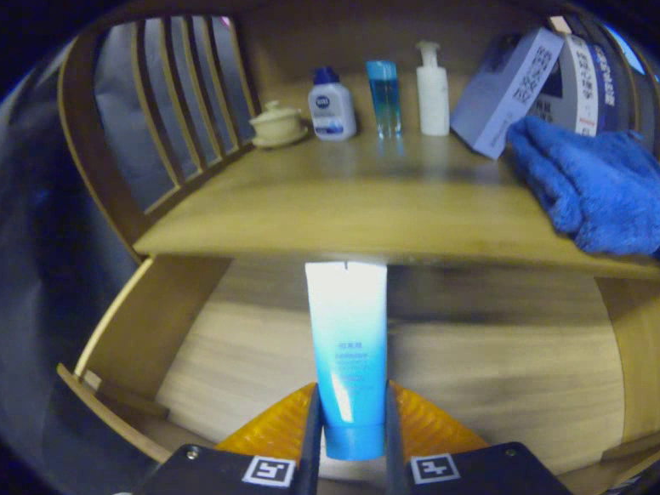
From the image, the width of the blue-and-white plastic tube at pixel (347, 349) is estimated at 3.4 centimeters.
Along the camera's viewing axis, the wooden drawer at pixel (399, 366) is 22.7 centimeters out.
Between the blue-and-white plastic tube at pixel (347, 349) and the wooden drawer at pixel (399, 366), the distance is 12.0 centimeters.
